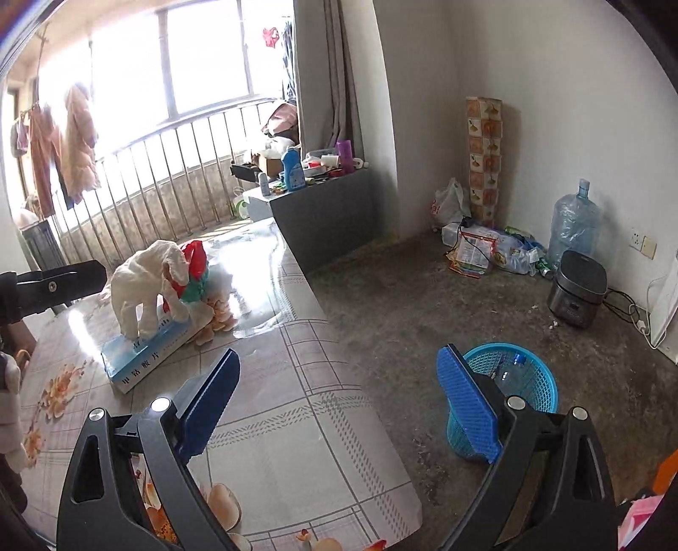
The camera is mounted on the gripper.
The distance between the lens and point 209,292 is 35.6 centimeters.
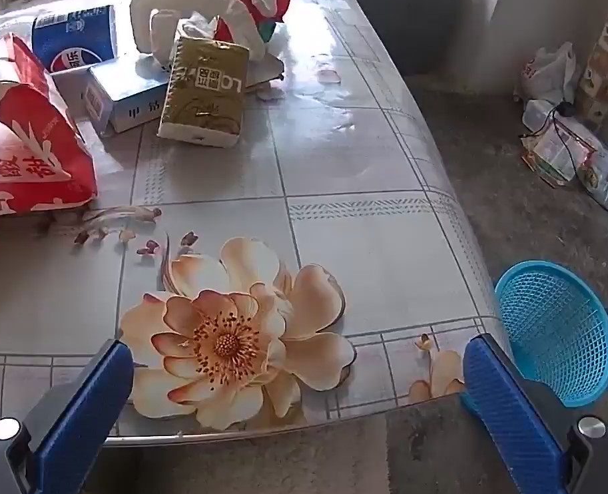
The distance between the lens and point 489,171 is 107.9 centimeters.
